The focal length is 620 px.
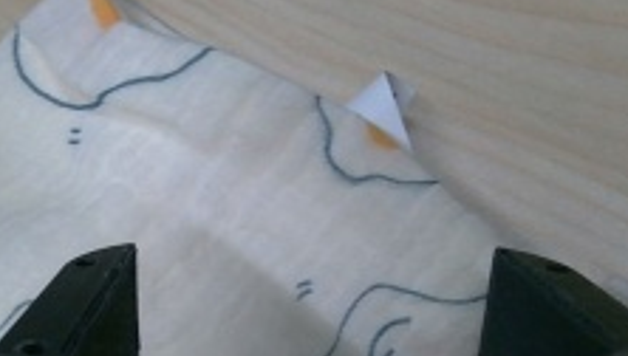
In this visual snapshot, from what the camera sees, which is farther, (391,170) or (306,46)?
(306,46)

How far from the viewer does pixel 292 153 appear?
125 millimetres

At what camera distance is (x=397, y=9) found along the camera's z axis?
0.548 ft

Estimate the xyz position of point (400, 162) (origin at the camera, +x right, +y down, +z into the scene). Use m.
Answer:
(0.016, -0.003, 0.121)

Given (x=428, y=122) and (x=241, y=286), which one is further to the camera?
(x=428, y=122)

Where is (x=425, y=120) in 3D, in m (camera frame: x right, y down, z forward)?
(0.026, -0.013, 0.152)

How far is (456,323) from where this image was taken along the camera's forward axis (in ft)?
0.360

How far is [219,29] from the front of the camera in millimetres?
173

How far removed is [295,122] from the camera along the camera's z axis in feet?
0.410

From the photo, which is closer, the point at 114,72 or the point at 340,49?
the point at 114,72

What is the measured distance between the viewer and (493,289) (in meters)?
0.098

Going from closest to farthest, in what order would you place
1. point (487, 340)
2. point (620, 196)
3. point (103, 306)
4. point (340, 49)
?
point (103, 306)
point (487, 340)
point (620, 196)
point (340, 49)

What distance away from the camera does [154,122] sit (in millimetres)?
131

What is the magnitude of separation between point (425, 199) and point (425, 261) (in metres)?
0.012

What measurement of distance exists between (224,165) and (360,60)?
0.172 ft

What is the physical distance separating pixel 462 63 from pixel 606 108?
0.110 feet

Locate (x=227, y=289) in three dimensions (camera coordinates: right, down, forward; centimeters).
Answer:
(-1.8, 2.3, 12.3)

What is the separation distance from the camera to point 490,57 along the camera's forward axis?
15.7 cm

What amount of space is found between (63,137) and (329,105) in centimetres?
6.7

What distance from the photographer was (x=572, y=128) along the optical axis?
0.146 m

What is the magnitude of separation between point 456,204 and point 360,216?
18 millimetres

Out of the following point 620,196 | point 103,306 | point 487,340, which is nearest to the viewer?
point 103,306

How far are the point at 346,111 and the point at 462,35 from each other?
5.2 cm
